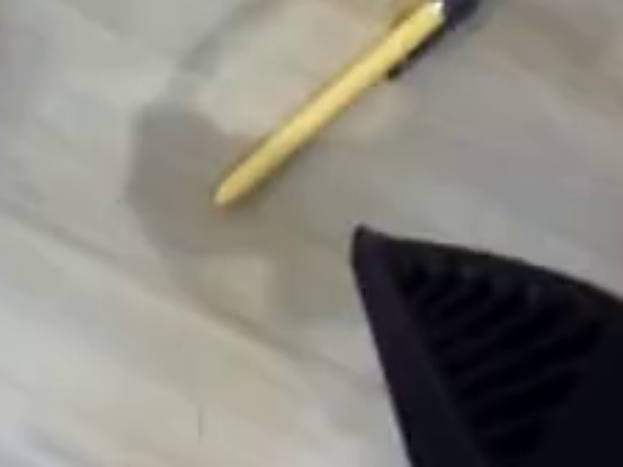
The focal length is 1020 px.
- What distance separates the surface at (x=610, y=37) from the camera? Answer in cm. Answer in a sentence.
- Seen from the camera, the surface at (x=610, y=37) lies at a depth of 41.0 centimeters.
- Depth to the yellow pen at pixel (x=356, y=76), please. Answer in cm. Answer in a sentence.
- The estimated depth of the yellow pen at pixel (x=356, y=76) from the camera is 40.3 centimeters.
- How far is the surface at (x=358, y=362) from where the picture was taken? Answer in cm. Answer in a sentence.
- The surface at (x=358, y=362) lies at roughly 43.8 centimeters from the camera.
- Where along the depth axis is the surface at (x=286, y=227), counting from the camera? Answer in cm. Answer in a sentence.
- Measured from the camera, the surface at (x=286, y=227) is 42.5 centimeters away.
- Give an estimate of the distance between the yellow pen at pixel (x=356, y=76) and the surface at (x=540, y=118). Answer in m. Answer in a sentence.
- In the real scene, the yellow pen at pixel (x=356, y=76) and the surface at (x=540, y=118) are separated by 0.072 meters, point to point.
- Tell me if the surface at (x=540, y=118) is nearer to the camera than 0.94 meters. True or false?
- true
